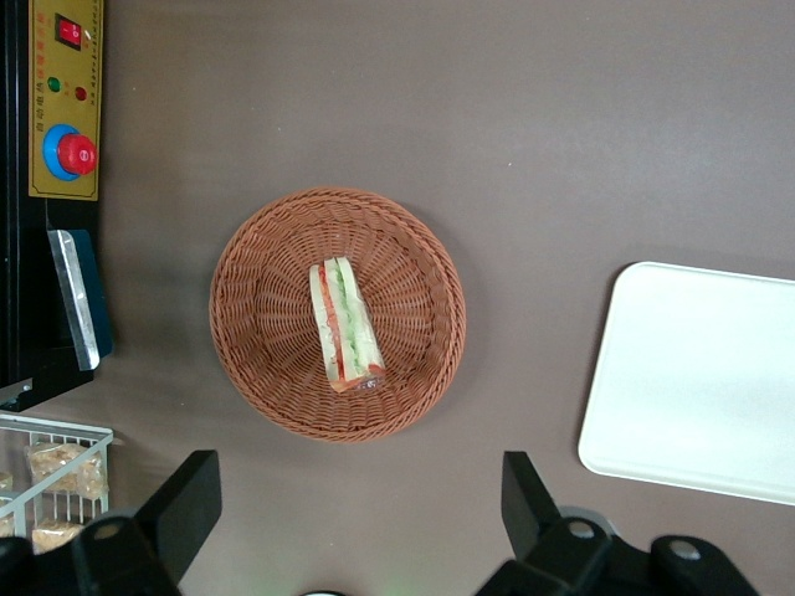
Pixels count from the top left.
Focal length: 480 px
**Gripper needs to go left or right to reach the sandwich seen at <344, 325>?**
left

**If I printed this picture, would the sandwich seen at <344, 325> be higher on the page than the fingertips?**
yes

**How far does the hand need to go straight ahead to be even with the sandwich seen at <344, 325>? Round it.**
34 cm

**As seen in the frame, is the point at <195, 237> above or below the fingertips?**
above

